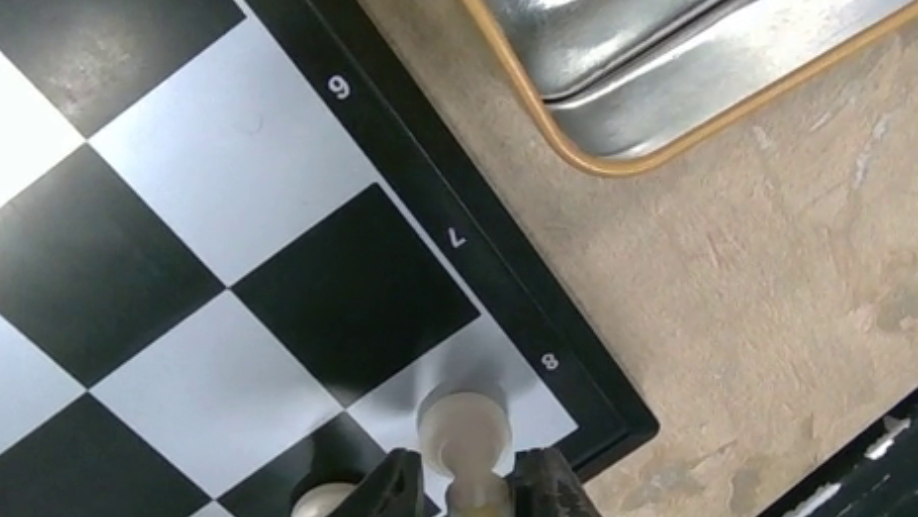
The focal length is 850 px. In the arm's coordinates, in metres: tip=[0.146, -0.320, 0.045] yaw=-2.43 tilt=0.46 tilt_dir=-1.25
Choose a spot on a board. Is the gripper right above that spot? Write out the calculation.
Board: pixel (101, 250)
Spot straight below the gripper: (480, 466)
Error right in the picture ≈ -0.059 m
Error up in the picture ≈ 0.037 m
Picture right, in the arm's axes = (cos(yaw), sin(yaw)) = (cos(-2.43), sin(-2.43)) = (-0.757, -0.653)
Picture up, in the arm's axes = (-sin(yaw), cos(yaw)) = (0.653, -0.757)
Move = error right * picture right + error up * picture up = -0.059 * (-0.757, -0.653) + 0.037 * (0.653, -0.757) = (0.069, 0.011) m
Goal = tip + move = (0.146, -0.320) + (0.069, 0.011) = (0.215, -0.309) m
Distance to move = sqrt(0.069^2 + 0.011^2) = 0.070 m
Lined up (within 0.02 m)? 0.070 >= 0.02, so no
